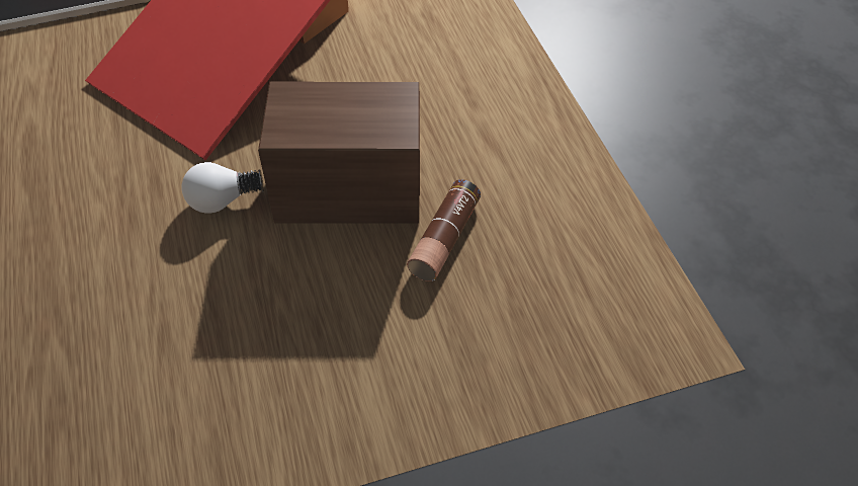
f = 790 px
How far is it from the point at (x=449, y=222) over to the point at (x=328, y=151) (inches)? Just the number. 3.1
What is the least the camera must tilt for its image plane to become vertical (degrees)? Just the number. 53
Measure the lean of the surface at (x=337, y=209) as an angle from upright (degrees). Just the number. 0
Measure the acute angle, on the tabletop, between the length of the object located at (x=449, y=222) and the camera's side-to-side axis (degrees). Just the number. 66
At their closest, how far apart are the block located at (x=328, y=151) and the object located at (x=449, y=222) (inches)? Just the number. 0.3
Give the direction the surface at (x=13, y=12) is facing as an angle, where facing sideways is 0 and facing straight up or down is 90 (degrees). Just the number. 90
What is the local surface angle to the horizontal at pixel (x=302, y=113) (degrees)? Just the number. 0
